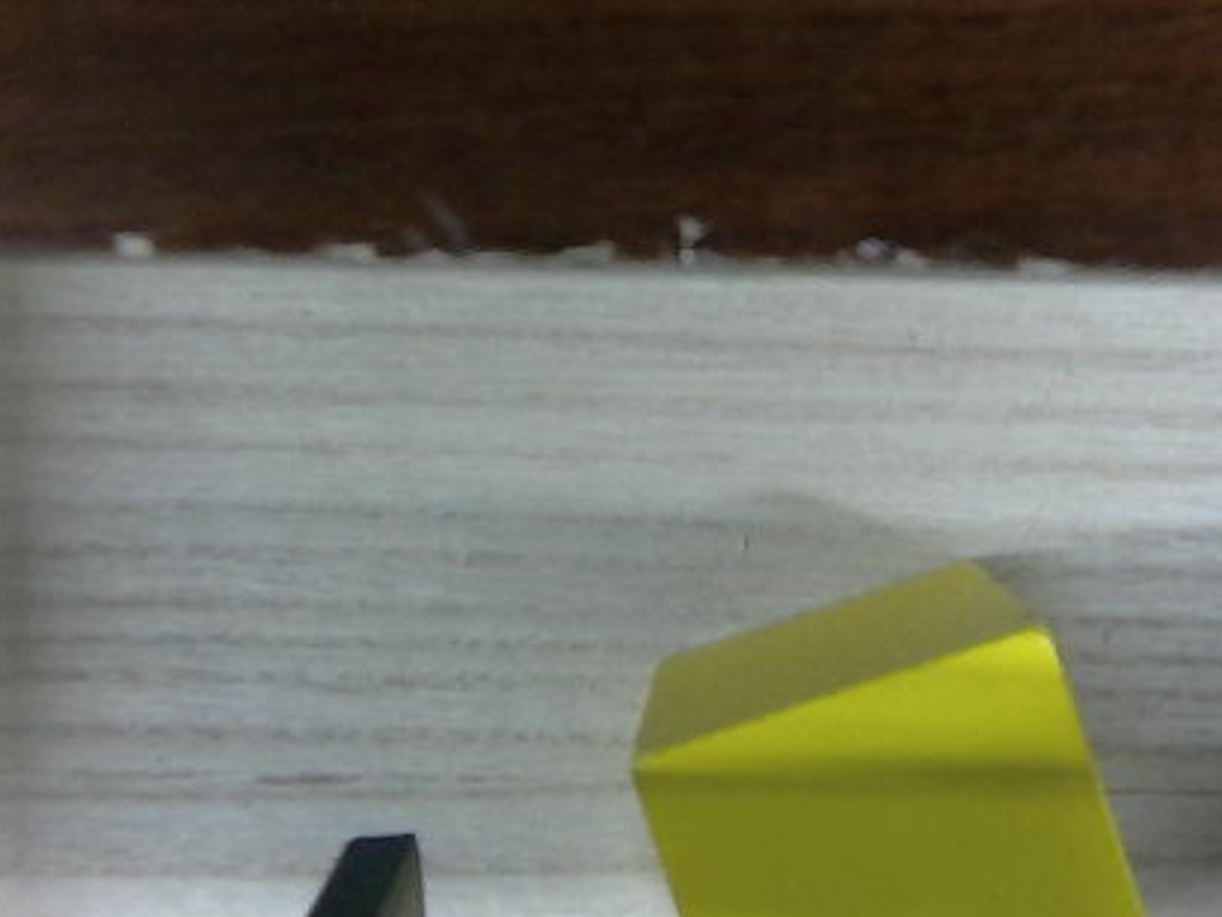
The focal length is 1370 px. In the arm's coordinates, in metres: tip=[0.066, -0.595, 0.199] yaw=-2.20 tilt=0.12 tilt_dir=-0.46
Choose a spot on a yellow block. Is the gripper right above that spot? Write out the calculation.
Yellow block: pixel (912, 850)
Where the gripper would land: (832, 856)
Gap right in the image ~ 0.007 m
Gap up in the image ~ 0.008 m
Image right, in the arm's axes = (cos(yaw), sin(yaw)) = (cos(-2.20), sin(-2.20)) = (-0.589, -0.808)
Image up, in the arm's axes = (-sin(yaw), cos(yaw)) = (0.808, -0.589)
Move = gap right * image right + gap up * image up = 0.007 * (-0.589, -0.808) + 0.008 * (0.808, -0.589) = (0.002, -0.010) m
Goal = tip + move = (0.066, -0.595) + (0.002, -0.010) = (0.068, -0.605) m
Length of the move = sqrt(0.002**2 + (-0.010)**2) = 0.010 m
Lined up (within 0.02 m)? 0.010 < 0.02, so yes
